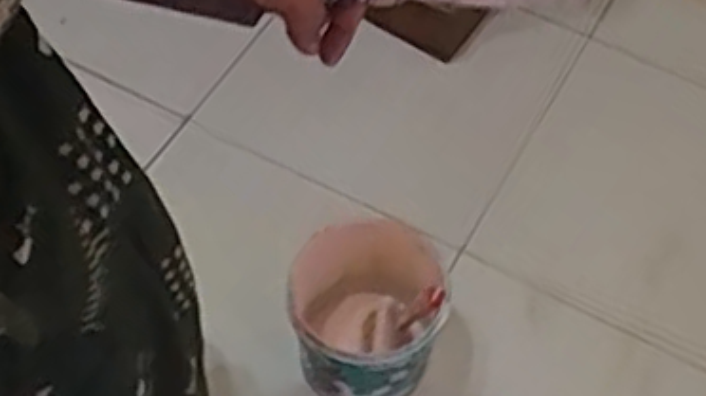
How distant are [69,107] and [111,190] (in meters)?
0.065

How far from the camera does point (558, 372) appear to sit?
115.5cm

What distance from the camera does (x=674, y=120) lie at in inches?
52.22

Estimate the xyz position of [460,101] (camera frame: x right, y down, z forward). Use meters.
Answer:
(0.138, -0.124, 1.358)

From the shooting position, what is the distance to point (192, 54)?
130.5 centimetres

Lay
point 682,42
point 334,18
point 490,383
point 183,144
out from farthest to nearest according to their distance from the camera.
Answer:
point 682,42 → point 183,144 → point 490,383 → point 334,18

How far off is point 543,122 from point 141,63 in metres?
0.503

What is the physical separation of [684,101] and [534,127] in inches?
7.63

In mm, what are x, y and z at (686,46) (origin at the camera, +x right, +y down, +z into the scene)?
(446, -204, 1401)

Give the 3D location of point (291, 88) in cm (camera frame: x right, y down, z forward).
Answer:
(-7.9, -14.2, 137.7)

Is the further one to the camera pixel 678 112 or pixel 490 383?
pixel 678 112

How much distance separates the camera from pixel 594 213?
4.274 ft

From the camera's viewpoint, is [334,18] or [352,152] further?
[352,152]

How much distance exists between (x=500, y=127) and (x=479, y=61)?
0.092 metres

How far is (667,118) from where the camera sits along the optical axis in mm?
1328

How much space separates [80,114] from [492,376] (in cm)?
67.3

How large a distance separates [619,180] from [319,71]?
1.337 feet

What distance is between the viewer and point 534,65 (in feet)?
4.431

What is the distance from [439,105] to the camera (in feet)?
4.467

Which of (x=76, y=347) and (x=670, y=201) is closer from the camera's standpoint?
(x=76, y=347)

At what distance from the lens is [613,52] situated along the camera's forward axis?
1.363 meters

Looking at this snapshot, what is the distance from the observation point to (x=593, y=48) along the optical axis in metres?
1.362

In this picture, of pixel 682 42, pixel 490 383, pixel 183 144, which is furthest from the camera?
pixel 682 42
